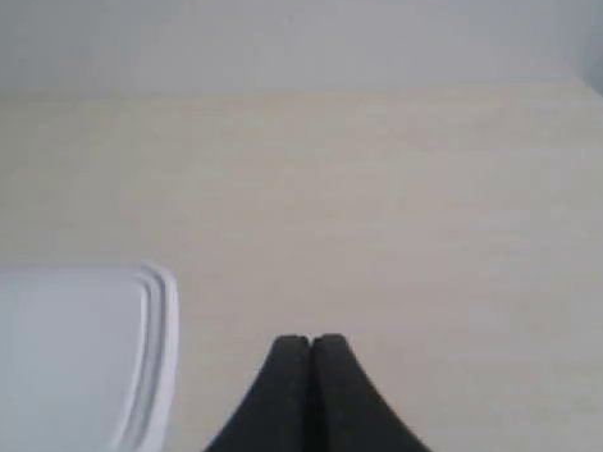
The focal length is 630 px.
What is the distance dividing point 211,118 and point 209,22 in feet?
0.305

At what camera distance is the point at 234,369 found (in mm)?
364

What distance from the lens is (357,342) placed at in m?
0.380

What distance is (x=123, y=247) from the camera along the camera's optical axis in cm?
46.1

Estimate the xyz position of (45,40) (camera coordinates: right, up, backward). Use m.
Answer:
(-0.248, 0.180, -0.612)

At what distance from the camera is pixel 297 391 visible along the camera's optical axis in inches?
3.73

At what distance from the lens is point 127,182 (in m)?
0.534

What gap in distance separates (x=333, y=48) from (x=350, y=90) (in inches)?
1.99

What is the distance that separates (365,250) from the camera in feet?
1.495

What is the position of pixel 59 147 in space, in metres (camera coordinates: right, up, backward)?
(-0.222, 0.072, -0.581)

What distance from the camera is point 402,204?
1.653ft

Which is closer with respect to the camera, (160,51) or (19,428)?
(19,428)

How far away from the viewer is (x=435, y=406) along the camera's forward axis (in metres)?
0.342

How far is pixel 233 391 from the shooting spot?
35.0 centimetres

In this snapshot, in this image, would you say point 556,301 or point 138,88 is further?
point 138,88

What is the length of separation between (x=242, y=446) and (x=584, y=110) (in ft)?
2.146

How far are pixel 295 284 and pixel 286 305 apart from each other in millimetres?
21

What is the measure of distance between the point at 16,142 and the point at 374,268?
14.46 inches

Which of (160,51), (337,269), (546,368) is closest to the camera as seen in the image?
(546,368)

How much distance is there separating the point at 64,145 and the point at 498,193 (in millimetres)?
390

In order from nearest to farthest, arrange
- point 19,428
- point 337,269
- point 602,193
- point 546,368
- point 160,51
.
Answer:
1. point 19,428
2. point 546,368
3. point 337,269
4. point 602,193
5. point 160,51

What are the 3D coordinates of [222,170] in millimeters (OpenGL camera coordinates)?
(-69, 48, -548)

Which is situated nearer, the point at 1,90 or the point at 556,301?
the point at 556,301
